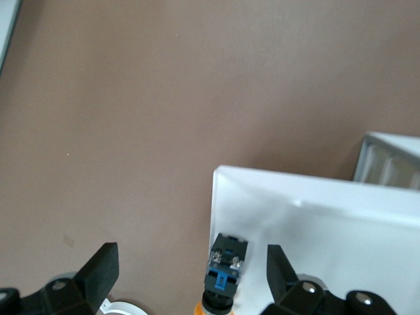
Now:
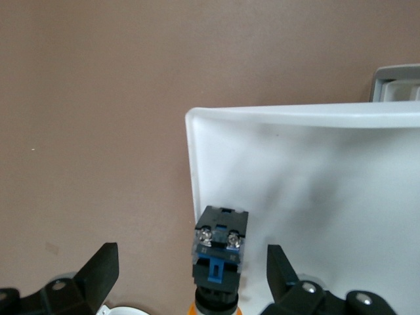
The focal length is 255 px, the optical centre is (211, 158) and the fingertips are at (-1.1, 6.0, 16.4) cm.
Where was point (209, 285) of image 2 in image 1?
[215, 290]
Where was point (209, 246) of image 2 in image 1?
[219, 263]
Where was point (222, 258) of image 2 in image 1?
[226, 272]
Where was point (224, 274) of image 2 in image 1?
[226, 284]
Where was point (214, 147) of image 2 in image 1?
[231, 194]
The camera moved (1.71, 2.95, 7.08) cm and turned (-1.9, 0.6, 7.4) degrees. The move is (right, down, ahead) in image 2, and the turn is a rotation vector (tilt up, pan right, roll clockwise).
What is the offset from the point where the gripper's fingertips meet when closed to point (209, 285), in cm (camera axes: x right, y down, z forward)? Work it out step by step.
Match in image 1: (215, 290)
Lens distortion: small
Without the rotation = (215, 290) rotated by (1.9, -0.6, -7.4) degrees = (228, 278)
Shift in x = 228 - 209 = 19 px
Pixels from centre = 228 - 211 = 17 px
Depth = (focal length × move right - pixels from centre × move ahead) / shift = (255 × 1.71 - 17 × 7.08) / 19 = (436.05 - 120.36) / 19 = 315.69 / 19 = 16.6 cm
Right of the camera = (x - centre x) × depth / focal length = (209 - 211) × 16.6 / 255 = -0.1 cm
Down from the camera = (y - centre y) × depth / focal length = (285 - 158) × 16.6 / 255 = 8.3 cm
Offset = (right, down, depth) - fingertips = (-0.1, 8.3, 16.6) - (-1.1, 6.0, 16.4) = (1.0, 2.3, 0.2) cm
If I closed now, would that point be between the fingertips? no
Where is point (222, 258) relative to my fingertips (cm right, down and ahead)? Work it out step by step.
Match in image 1: (226, 272)
Lens distortion: small
Without the rotation = (226, 272) rotated by (1.9, -0.6, -7.4) degrees = (237, 259)
Shift in x = 237 - 222 = 15 px
Pixels from centre = 237 - 211 = 26 px
Depth = (focal length × move right - pixels from centre × move ahead) / shift = (255 × 1.71 - 26 × 7.08) / 15 = (436.05 - 184.08) / 15 = 251.97 / 15 = 16.8 cm
Right of the camera = (x - centre x) × depth / focal length = (222 - 211) × 16.8 / 255 = 0.7 cm
Down from the camera = (y - centre y) × depth / focal length = (258 - 158) × 16.8 / 255 = 6.6 cm
Offset = (right, down, depth) - fingertips = (0.7, 6.6, 16.8) - (-1.1, 6.0, 16.4) = (1.8, 0.6, 0.4) cm
If I closed now, would that point be between the fingertips? yes
